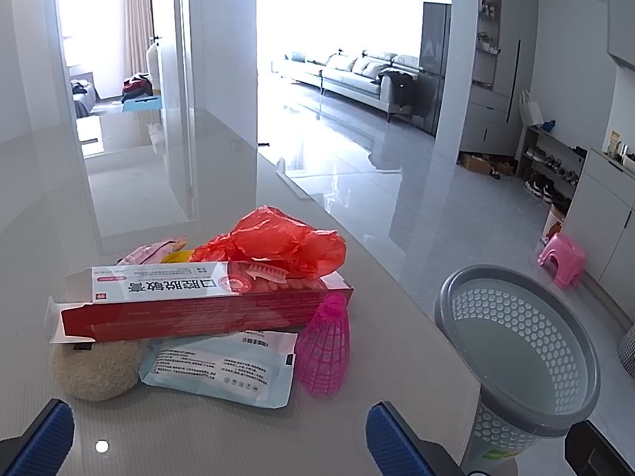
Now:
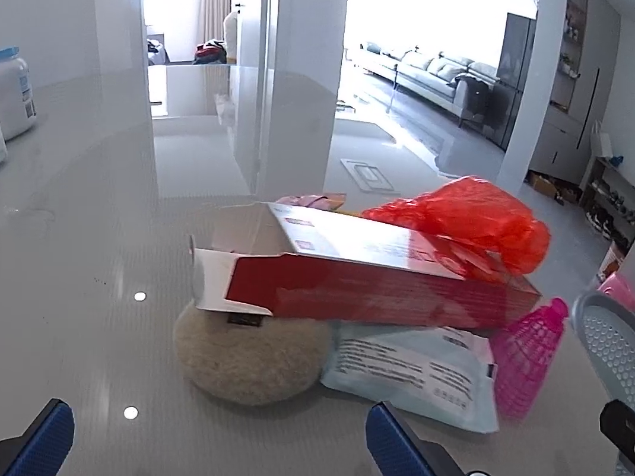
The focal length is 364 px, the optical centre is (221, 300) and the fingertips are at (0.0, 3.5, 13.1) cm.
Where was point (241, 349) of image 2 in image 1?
[80, 365]
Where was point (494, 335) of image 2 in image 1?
[303, 330]
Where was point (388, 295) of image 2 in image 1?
[173, 317]
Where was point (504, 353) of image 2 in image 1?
[301, 344]
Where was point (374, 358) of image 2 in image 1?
[178, 361]
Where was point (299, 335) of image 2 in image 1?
[113, 352]
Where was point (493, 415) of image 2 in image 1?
[287, 393]
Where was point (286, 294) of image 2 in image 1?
[96, 328]
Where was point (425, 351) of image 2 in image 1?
[220, 352]
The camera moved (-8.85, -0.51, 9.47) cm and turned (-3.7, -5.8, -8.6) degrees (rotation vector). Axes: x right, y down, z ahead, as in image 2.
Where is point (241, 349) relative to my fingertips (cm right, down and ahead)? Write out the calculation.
Match in image 1: (80, 365)
Lens distortion: too large to triangulate
Estimated depth ≈ 16.1 cm
Right of the camera = (x − centre x) × depth / focal length = (241 − 221) × 16.1 / 364 = 0.9 cm
Down from the camera = (y − centre y) × depth / focal length = (349 − 300) × 16.1 / 364 = 2.2 cm
From the fingertips = (right, down, depth) − fingertips = (0.9, 2.2, 16.1) − (0.0, 3.5, 13.1) = (0.9, -1.3, 3.0) cm
Is that point where the fingertips would close? no
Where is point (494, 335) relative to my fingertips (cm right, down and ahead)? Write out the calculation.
Match in image 1: (303, 330)
Lens distortion: too large to triangulate
Estimated depth ≈ 19.2 cm
Right of the camera ≈ 18.2 cm
Down from the camera ≈ 2.3 cm
From the fingertips = (right, down, depth) − fingertips = (18.2, 2.3, 19.2) − (0.0, 3.5, 13.1) = (18.2, -1.2, 6.1) cm
Is that point where the fingertips would close? no
